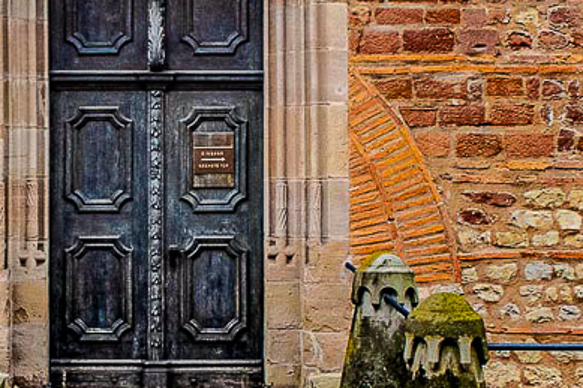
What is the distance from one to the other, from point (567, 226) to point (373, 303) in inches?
75.6

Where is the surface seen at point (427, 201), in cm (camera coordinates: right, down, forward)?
(83, 4, 877)

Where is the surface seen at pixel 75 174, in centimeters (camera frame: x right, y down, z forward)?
(-138, -12, 898)

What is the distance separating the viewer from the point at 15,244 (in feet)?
28.5

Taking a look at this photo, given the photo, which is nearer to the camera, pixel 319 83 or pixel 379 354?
pixel 379 354

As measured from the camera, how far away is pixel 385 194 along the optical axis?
345 inches

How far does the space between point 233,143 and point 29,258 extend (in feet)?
4.89

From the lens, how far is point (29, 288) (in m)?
8.76

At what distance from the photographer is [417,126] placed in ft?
28.7

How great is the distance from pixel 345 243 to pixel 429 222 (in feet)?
1.73

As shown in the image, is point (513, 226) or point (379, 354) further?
point (513, 226)

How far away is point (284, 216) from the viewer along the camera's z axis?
8.86m

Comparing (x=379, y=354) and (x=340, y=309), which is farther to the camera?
(x=340, y=309)

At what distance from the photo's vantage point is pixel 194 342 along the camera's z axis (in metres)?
9.06

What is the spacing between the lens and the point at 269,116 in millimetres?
8934

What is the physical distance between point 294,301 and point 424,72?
1637 millimetres

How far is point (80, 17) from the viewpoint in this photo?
29.3 ft

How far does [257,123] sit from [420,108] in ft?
3.45

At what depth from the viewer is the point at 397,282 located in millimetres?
7482

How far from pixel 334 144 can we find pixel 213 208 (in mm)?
905

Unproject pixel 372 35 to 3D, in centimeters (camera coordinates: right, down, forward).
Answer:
(50, -98, 874)
